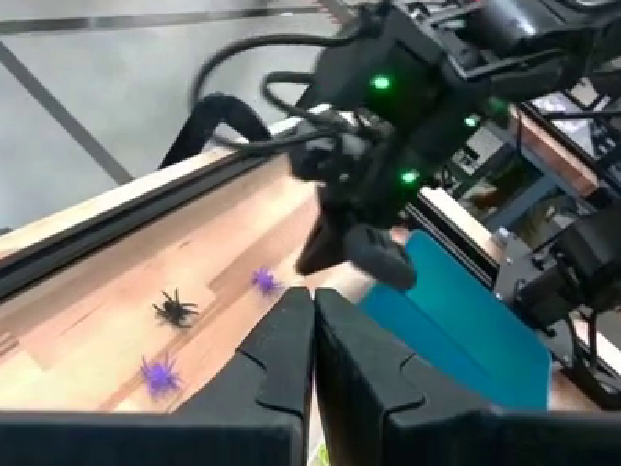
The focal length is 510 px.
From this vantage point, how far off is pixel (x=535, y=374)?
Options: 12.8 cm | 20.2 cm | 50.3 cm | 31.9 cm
50.3 cm
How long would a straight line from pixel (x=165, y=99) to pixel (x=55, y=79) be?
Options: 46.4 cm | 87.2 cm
46.4 cm
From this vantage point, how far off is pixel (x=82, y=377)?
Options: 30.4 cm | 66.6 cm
30.4 cm
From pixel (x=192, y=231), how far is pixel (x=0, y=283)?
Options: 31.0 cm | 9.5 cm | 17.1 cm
17.1 cm
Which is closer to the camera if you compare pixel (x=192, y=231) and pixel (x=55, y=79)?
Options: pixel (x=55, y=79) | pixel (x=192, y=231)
pixel (x=192, y=231)
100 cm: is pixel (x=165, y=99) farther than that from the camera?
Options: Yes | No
Yes
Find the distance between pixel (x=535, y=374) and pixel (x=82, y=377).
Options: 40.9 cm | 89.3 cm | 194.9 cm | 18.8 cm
40.9 cm
